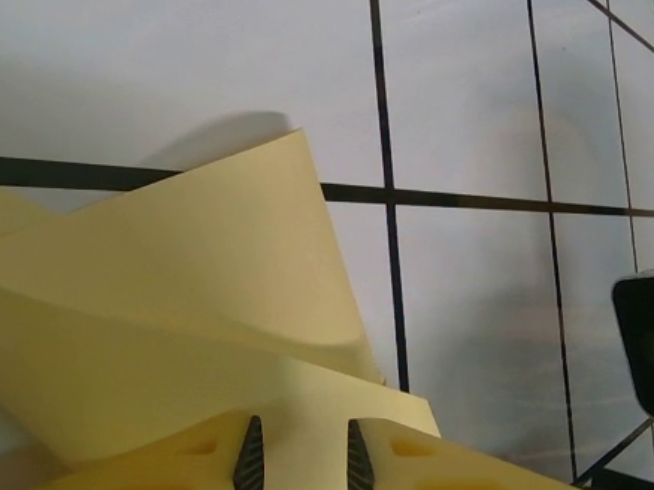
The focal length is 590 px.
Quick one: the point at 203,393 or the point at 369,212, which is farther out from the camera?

The point at 369,212

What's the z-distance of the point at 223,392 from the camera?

9.5 centimeters

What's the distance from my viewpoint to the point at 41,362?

7.6 centimeters

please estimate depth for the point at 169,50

10.0 centimeters

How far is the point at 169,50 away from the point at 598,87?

23.3 centimeters

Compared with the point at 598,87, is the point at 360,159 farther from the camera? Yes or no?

No

